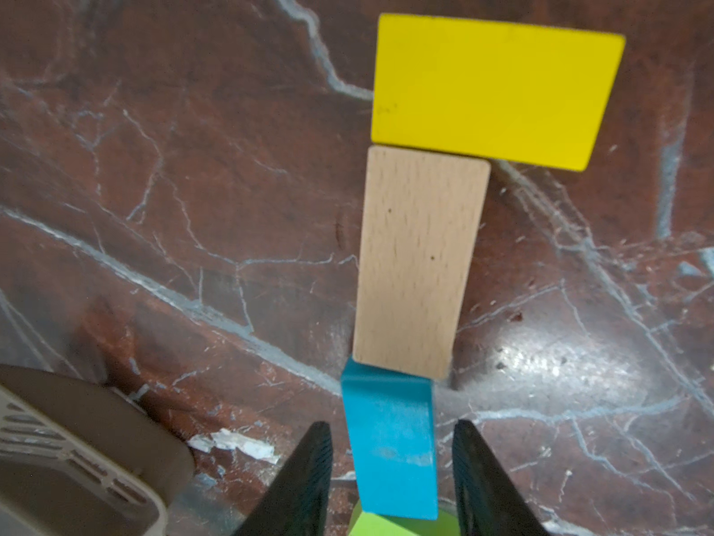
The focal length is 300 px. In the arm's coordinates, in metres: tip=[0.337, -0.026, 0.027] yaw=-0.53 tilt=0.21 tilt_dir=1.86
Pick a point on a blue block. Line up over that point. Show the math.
Blue block: at (389, 441)
Going straight down, the gripper lands at: (393, 429)
Gap right in the image ≈ -0.001 m
Gap up in the image ≈ -0.004 m
Image right, in the arm's axes = (cos(yaw), sin(yaw)) = (cos(-0.53), sin(-0.53)) = (0.863, -0.506)
Image up, in the arm's axes = (-sin(yaw), cos(yaw)) = (0.506, 0.863)
Move = gap right × image right + gap up × image up = -0.001 × (0.863, -0.506) + (-0.004) × (0.506, 0.863) = (-0.003, -0.003) m
Goal = tip + move = (0.337, -0.026) + (-0.003, -0.003) = (0.334, -0.029) m
Length of the move = √((-0.003)² + (-0.003)²) = 0.004 m
Lined up already (within 0.02 m)? 0.004 < 0.02, so yes
